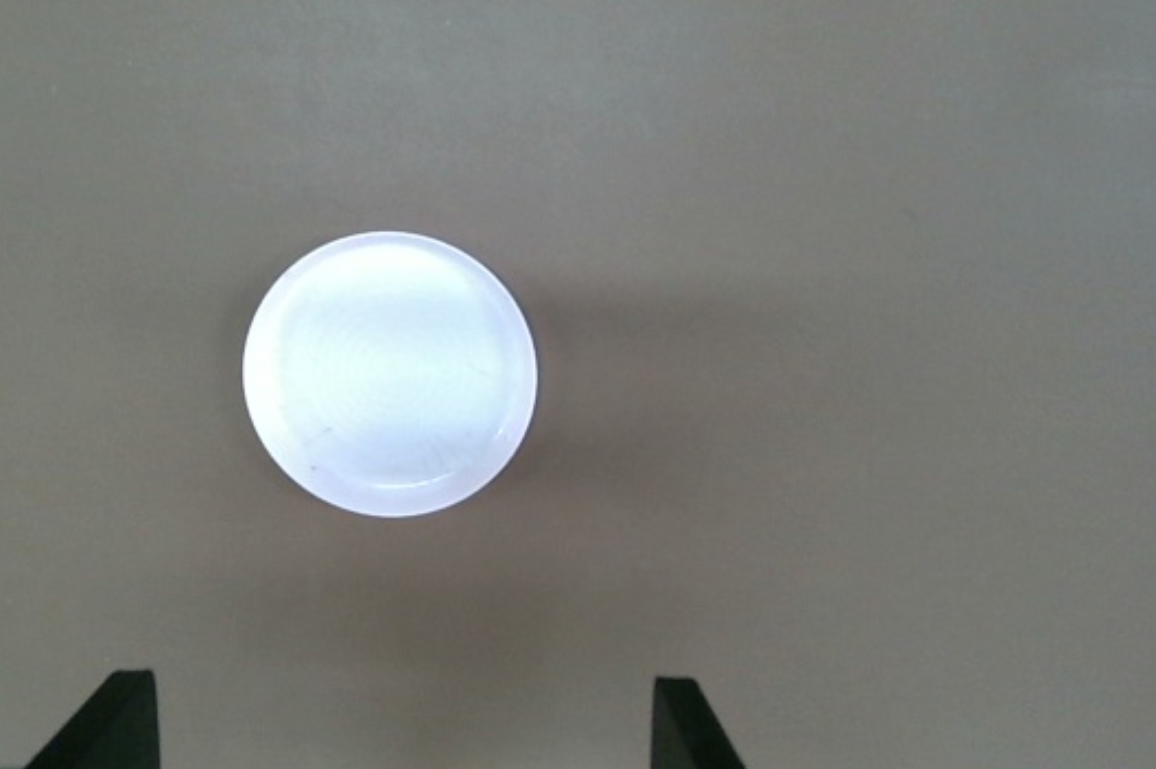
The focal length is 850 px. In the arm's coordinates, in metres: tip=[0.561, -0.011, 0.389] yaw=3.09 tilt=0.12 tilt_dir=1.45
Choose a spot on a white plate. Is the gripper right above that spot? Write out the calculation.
White plate: pixel (387, 344)
Where the gripper would land: (450, 344)
Gap right in the picture: about -0.040 m
Gap up in the picture: about 0.001 m
Picture right, in the arm's axes = (cos(yaw), sin(yaw)) = (cos(3.09), sin(3.09)) = (-0.999, 0.052)
Picture up, in the arm's axes = (-sin(yaw), cos(yaw)) = (-0.052, -0.999)
Move = gap right * picture right + gap up * picture up = -0.040 * (-0.999, 0.052) + 0.001 * (-0.052, -0.999) = (0.040, -0.003) m
Goal = tip + move = (0.561, -0.011) + (0.040, -0.003) = (0.601, -0.014) m
Length of the move = sqrt(0.040^2 + (-0.003)^2) = 0.040 m
Lined up (within 0.02 m)? 0.040 >= 0.02, so no
